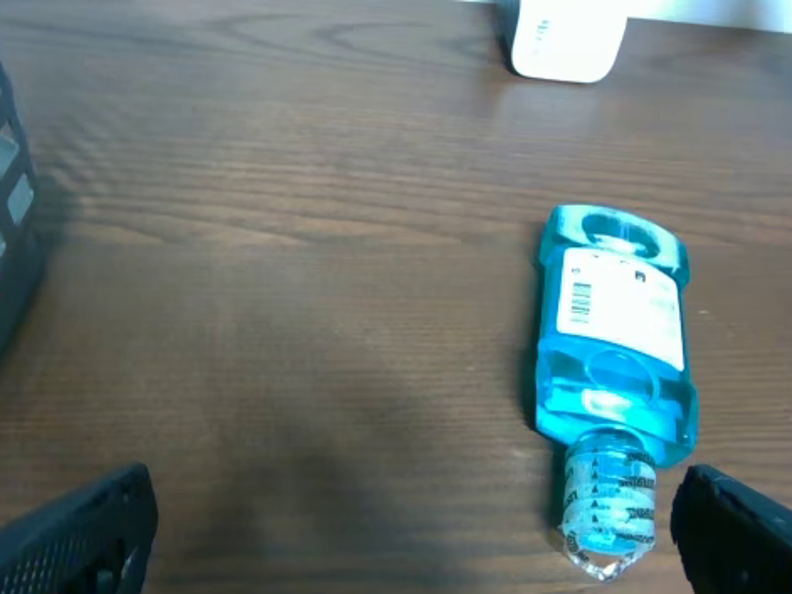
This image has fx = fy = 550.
### How much more must the gripper move forward for its fingers to be level with the barcode seen at [580, 288]?
~15.8 cm.

### am I lined up on the barcode seen at [580, 288] to within 4 cm
Answer yes or no.
No.

